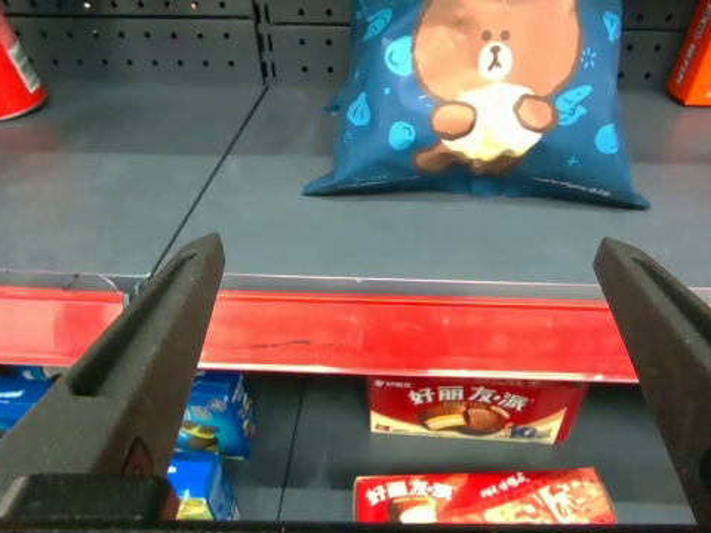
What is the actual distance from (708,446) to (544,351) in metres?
0.170

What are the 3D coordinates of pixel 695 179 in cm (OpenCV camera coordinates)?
(23.7, -6.0, 32.5)

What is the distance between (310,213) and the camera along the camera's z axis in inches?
11.63

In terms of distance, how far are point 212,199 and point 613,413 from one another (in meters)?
0.631

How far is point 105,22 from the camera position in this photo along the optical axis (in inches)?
18.00

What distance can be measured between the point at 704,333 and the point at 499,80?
0.735 ft

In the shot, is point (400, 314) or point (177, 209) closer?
point (400, 314)

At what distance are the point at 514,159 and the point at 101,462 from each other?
26.7 centimetres

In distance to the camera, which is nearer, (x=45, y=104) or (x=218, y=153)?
(x=218, y=153)

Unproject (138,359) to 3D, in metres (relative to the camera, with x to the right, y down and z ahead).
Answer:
(-0.037, 0.016, 0.086)

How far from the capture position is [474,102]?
0.278 m

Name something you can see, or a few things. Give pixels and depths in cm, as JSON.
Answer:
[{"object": "garlic shrimp chips bag", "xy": [477, 96], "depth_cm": 27.8}]

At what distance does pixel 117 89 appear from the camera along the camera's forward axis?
47.1 cm

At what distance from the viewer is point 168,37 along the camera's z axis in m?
0.464

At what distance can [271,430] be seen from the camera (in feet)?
2.191

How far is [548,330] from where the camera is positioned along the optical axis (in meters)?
0.240

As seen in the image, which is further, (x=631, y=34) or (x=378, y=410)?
(x=378, y=410)

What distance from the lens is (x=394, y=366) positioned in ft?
0.823
